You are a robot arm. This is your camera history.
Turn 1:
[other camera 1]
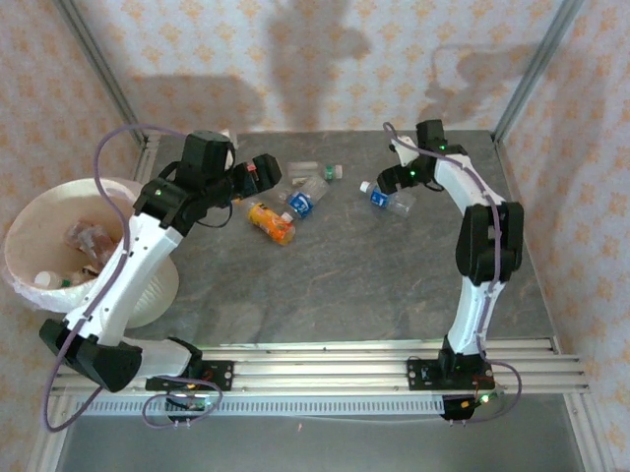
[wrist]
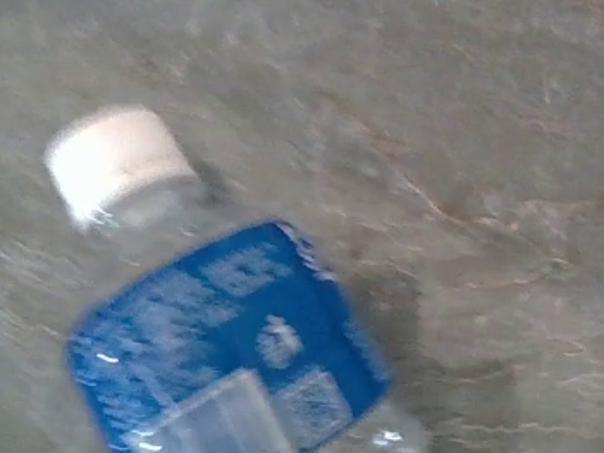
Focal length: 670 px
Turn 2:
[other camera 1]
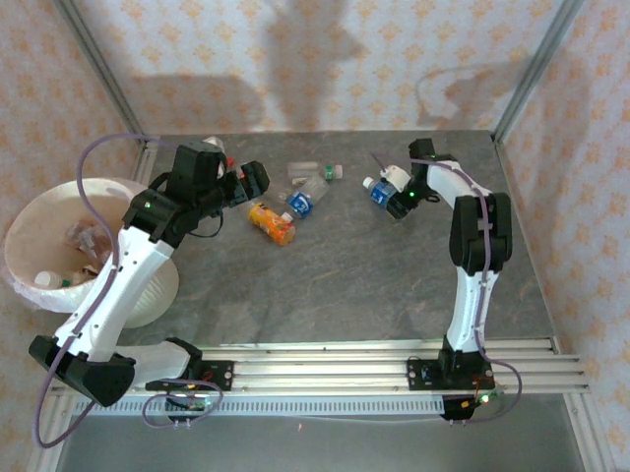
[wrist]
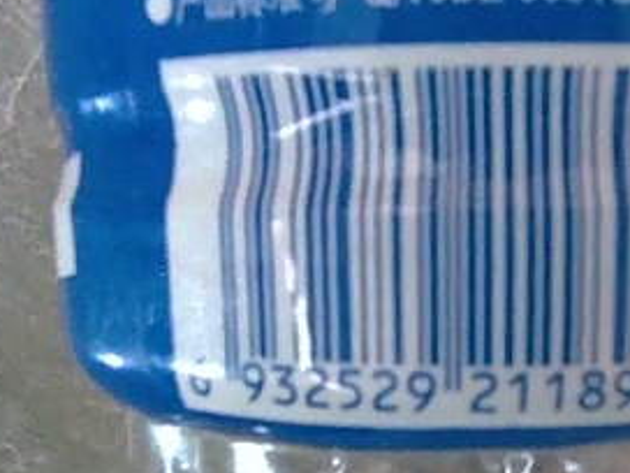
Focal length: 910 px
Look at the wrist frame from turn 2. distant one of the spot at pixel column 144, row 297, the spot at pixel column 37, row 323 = The spot at pixel column 37, row 323.
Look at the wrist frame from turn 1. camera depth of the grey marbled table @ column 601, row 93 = 19.3 centimeters.
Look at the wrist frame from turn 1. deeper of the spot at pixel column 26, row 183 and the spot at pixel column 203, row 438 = The spot at pixel column 26, row 183.
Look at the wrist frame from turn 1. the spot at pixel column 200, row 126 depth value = 20.3 centimeters.
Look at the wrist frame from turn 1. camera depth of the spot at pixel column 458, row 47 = 19.9 centimeters.
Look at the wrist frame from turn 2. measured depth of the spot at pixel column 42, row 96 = 11.4 centimeters.
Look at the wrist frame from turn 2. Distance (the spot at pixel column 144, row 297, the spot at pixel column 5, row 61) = 6.6 centimeters.
